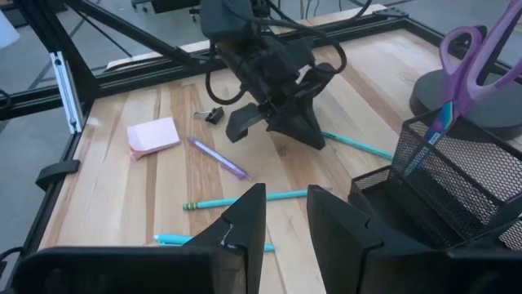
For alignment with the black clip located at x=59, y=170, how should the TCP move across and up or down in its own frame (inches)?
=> You'd move 12.6 in to the left and 4.5 in down.
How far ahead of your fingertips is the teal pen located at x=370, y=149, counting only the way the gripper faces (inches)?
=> The teal pen located at x=370, y=149 is 9.6 in ahead.
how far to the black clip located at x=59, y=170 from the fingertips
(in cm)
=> roughly 43.1 cm
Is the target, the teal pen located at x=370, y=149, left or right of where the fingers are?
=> Right, I think.
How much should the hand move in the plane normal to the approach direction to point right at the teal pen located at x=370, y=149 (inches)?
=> To center the teal pen located at x=370, y=149 on the tool axis, the gripper moves 5.5 in to the right and 2.9 in down.
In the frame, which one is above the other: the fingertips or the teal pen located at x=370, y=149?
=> In the frame, the teal pen located at x=370, y=149 is above the fingertips.
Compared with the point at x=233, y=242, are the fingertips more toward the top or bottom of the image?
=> The fingertips are closer to the top edge than the point at x=233, y=242.
